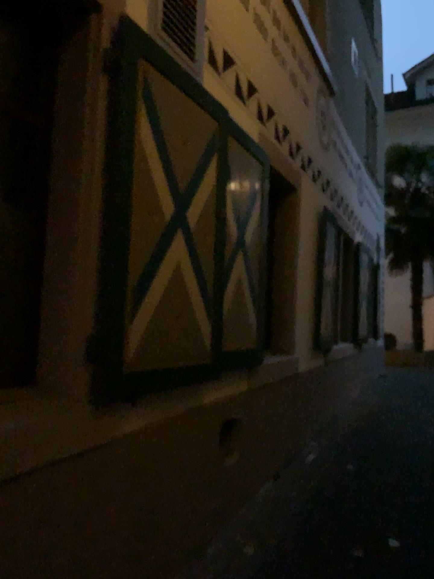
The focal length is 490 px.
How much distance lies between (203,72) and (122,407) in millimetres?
1861

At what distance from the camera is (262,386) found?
3623 millimetres

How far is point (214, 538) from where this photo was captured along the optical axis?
2.81 m

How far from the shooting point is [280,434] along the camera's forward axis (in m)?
4.01

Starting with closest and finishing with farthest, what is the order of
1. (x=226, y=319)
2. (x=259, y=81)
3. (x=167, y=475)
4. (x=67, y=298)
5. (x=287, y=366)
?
(x=67, y=298), (x=167, y=475), (x=226, y=319), (x=259, y=81), (x=287, y=366)

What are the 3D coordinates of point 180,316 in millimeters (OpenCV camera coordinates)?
(-167, 158, 2301)

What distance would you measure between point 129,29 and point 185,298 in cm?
118

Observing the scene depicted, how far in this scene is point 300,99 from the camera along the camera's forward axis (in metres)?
4.75

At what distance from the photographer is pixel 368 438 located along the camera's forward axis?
192 inches

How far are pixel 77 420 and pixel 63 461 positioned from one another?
0.46ft

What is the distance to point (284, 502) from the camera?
11.0ft

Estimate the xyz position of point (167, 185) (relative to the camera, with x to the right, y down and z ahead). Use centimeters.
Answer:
(-22, -44, 219)

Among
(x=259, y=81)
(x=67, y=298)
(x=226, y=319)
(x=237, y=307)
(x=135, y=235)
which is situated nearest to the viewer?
(x=67, y=298)

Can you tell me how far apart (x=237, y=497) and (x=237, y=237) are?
1690 millimetres

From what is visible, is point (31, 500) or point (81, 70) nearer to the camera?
point (31, 500)

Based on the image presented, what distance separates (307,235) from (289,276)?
61cm

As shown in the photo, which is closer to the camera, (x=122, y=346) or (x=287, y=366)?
(x=122, y=346)

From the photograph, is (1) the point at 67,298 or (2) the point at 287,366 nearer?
(1) the point at 67,298

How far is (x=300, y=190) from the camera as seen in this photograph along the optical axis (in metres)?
4.57

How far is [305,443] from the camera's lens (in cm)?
457

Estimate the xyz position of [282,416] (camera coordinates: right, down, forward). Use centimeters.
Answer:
(56, 111, 408)

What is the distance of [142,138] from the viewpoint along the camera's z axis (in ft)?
6.73

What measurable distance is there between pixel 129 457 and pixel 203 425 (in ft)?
2.44
